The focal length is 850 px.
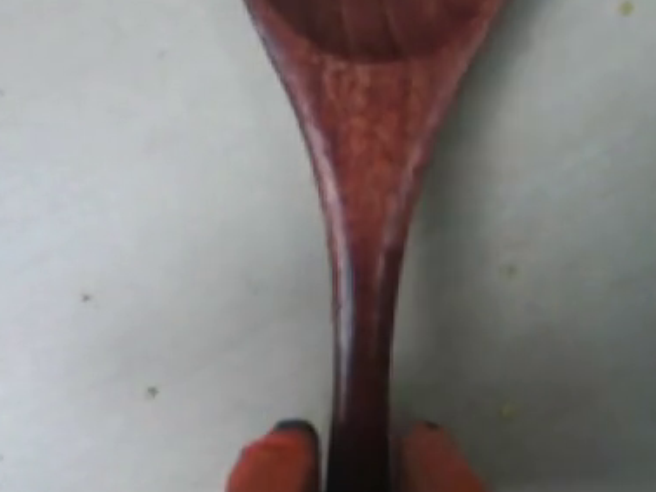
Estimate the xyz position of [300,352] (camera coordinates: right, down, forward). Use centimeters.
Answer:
(-0.4, 1.6, 13.0)

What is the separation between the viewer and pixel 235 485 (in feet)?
0.316

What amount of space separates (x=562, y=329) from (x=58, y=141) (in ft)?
0.260

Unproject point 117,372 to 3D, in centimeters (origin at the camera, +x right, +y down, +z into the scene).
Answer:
(-3.2, 2.0, 13.3)

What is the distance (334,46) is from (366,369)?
4.0cm

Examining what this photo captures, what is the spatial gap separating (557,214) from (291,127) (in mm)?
41

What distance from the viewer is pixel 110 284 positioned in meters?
0.131

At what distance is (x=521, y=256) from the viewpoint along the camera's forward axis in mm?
125

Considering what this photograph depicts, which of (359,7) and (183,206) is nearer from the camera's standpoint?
(359,7)

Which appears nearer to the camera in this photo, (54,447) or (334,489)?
(334,489)

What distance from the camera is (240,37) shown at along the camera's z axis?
0.123 m

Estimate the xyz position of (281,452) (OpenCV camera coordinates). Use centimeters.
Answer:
(-0.6, 2.5, 10.4)

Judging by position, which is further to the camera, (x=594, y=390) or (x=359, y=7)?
(x=594, y=390)

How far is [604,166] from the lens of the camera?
0.400ft

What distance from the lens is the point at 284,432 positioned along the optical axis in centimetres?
11.1

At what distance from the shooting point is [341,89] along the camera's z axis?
106mm

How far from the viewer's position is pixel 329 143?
0.349ft

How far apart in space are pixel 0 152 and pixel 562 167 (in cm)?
8.2

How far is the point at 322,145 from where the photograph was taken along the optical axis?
0.350 feet
